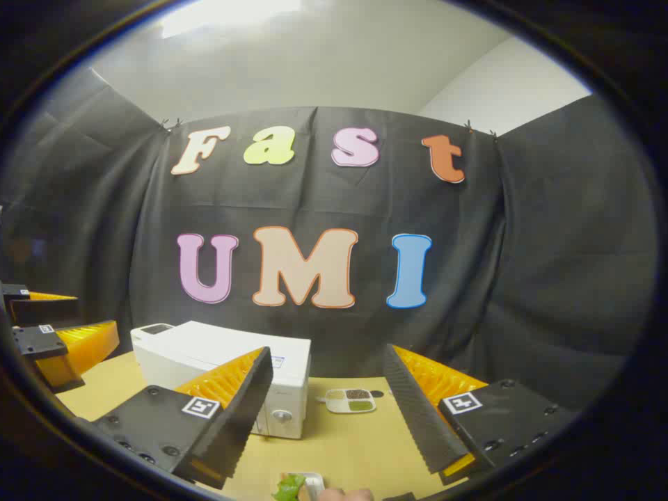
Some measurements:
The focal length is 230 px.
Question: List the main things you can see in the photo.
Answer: In view are colourful letters on a dark curtain, a white boxy appliance, a small divided tray, something leafy and green, and black grippers with orange parts.

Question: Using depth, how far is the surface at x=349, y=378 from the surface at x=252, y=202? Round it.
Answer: 87 centimetres.

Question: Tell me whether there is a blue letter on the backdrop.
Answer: Yes, there is a blue letter I on the backdrop.

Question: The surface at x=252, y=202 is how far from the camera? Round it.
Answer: 81 centimetres.

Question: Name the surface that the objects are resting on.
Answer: A light yellowish tabletop

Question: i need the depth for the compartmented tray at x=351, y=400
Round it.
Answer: 57 centimetres.

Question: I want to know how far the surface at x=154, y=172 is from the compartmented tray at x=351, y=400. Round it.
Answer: 145 centimetres.

